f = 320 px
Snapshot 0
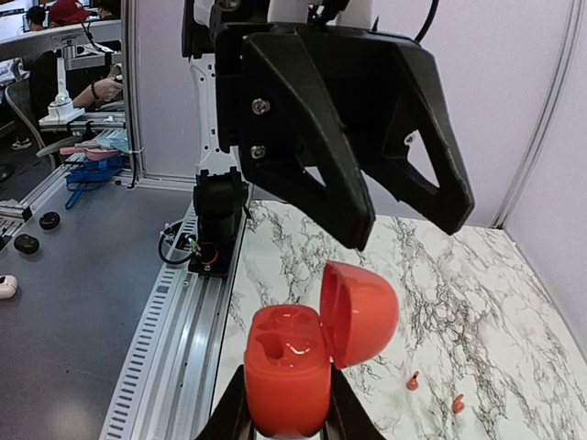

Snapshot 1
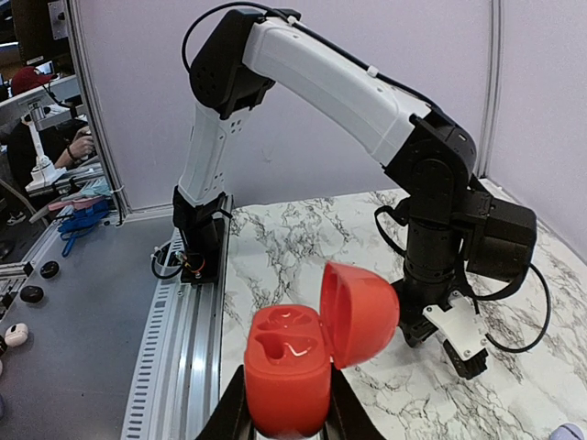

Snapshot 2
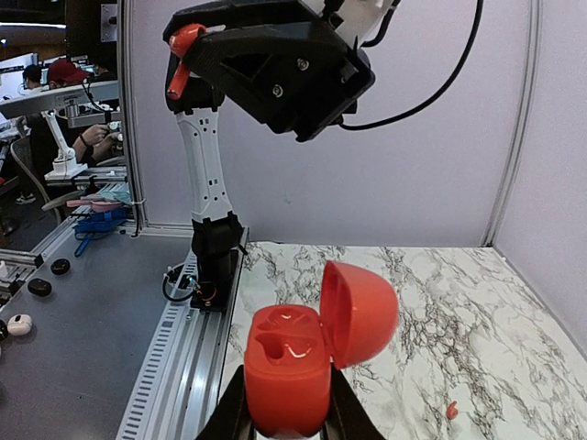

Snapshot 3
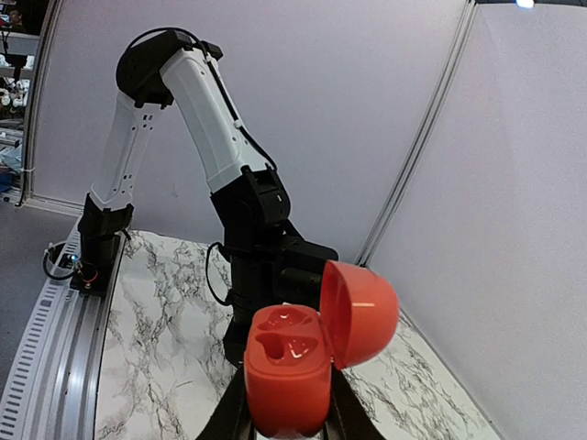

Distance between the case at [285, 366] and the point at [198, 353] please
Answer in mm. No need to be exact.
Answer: 453 mm.
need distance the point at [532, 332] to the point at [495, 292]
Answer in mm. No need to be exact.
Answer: 136 mm.
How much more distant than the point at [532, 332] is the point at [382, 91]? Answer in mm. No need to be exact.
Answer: 325 mm.
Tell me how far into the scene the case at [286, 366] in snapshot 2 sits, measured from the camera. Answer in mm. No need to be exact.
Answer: 63 mm.
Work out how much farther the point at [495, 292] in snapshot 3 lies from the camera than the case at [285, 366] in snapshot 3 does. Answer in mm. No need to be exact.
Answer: 533 mm.
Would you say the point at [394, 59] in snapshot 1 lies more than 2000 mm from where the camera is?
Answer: Nope.
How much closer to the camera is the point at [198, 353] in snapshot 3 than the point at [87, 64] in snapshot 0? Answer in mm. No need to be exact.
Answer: 189 mm.
